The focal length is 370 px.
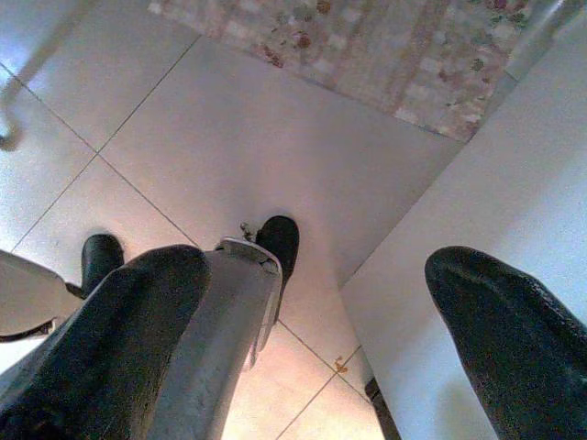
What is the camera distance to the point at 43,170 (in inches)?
26.82

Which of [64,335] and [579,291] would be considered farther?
[579,291]

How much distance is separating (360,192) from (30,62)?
654 mm

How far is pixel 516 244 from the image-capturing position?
271 millimetres

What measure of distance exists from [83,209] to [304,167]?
1.357ft

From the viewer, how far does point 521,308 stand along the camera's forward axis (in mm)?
68

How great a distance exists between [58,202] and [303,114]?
0.479 m

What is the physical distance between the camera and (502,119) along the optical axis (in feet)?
1.786

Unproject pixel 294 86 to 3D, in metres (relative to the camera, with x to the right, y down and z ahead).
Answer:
(0.001, -0.230, 0.658)

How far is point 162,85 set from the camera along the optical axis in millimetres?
670

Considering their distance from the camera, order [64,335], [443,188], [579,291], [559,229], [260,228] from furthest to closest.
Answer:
[260,228] > [443,188] > [559,229] > [579,291] > [64,335]

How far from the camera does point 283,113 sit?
0.658 metres

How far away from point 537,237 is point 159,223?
1.912 feet

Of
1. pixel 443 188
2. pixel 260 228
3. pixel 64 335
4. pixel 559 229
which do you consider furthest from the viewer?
pixel 260 228

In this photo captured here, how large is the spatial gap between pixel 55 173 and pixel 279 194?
418 millimetres

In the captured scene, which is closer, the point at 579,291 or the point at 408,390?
the point at 579,291

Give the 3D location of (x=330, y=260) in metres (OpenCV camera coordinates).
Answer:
(0.063, 0.079, 0.647)

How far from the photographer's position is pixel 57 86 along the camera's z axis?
26.75 inches

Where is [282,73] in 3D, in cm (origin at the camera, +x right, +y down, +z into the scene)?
(-2.1, -25.4, 66.0)

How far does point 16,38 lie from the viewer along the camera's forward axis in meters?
0.685

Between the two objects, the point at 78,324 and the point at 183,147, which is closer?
the point at 78,324

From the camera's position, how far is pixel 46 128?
0.681 meters

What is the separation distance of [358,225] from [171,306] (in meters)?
0.578
